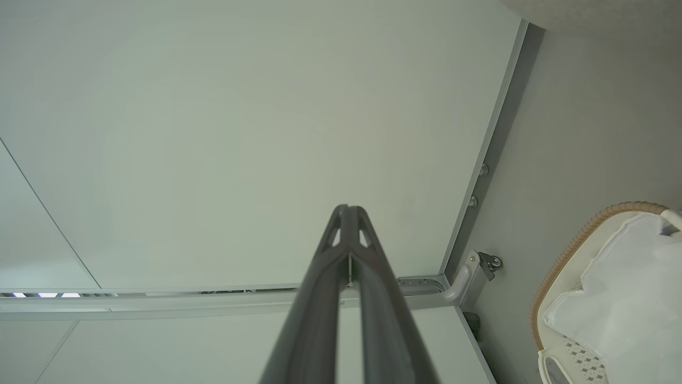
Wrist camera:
camera range to the basket at pixel (565, 256) (metres) = 0.37
the spot at (198, 325) range from camera (metres) = 0.72
closer one (the spot at (412, 240), the spot at (390, 97)) = spot at (390, 97)
spatial distance the basket at pixel (565, 256) to the spot at (412, 240) (metres) = 0.48
the spot at (604, 221) depth estimate (metres) = 0.32
camera depth of the spot at (202, 52) (metres) = 0.51
